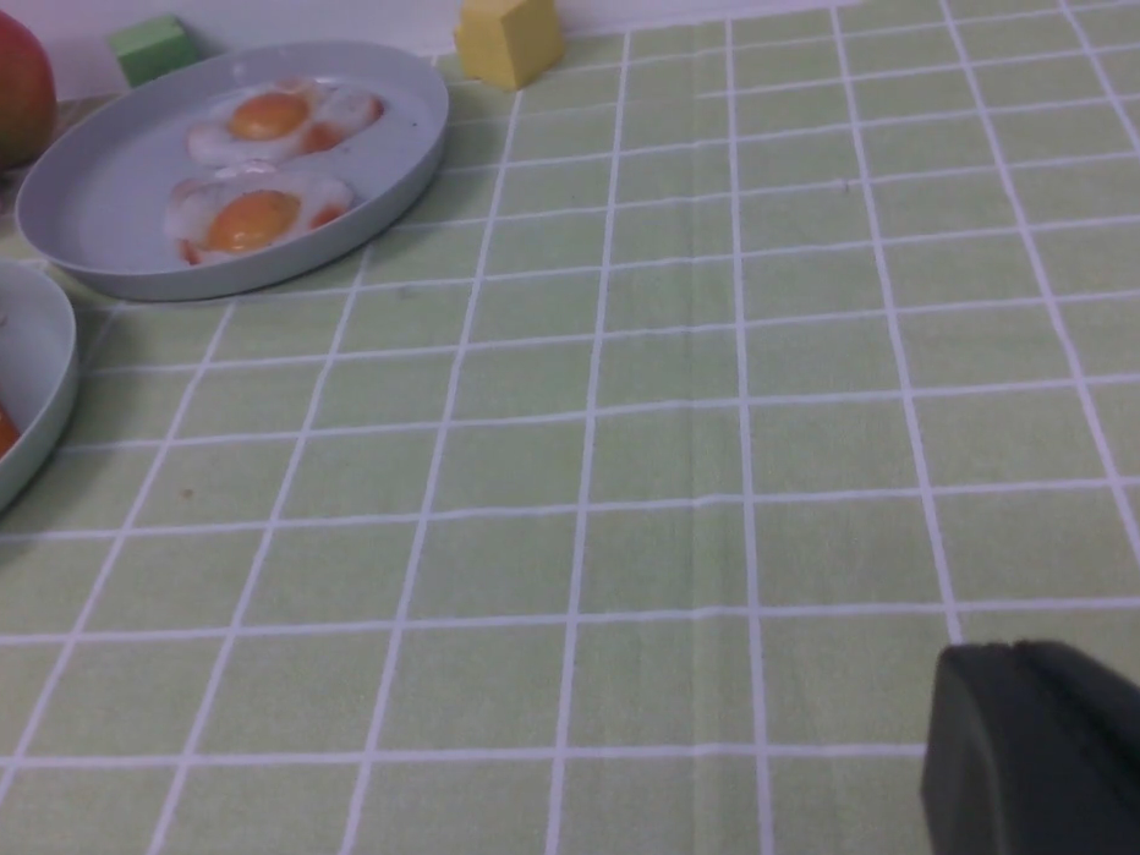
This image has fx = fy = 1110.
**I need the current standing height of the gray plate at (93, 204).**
I'd say 2.1 cm.

